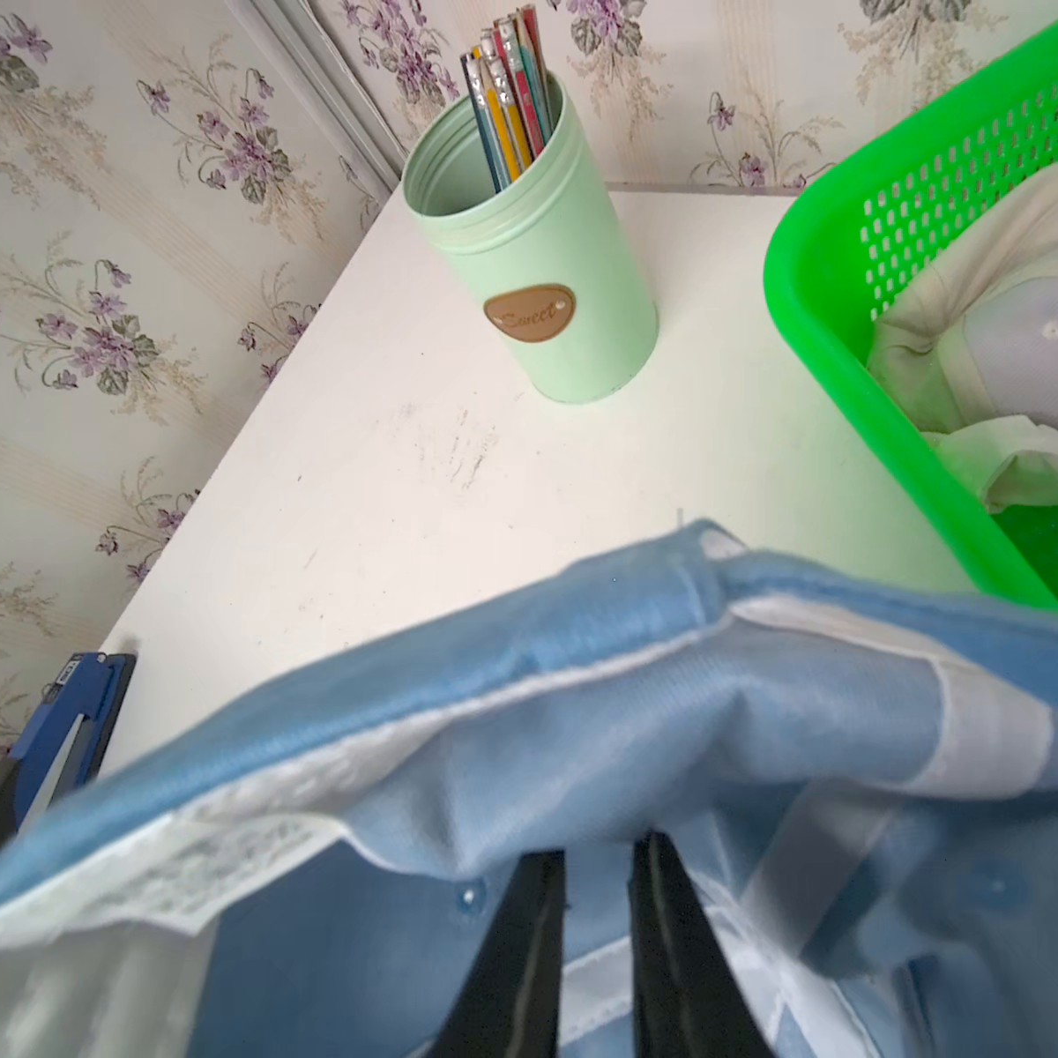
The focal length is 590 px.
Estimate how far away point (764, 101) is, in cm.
41.8
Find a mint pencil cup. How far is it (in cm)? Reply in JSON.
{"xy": [536, 251], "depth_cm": 32.0}
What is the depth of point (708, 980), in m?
0.07
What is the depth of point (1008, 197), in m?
0.31
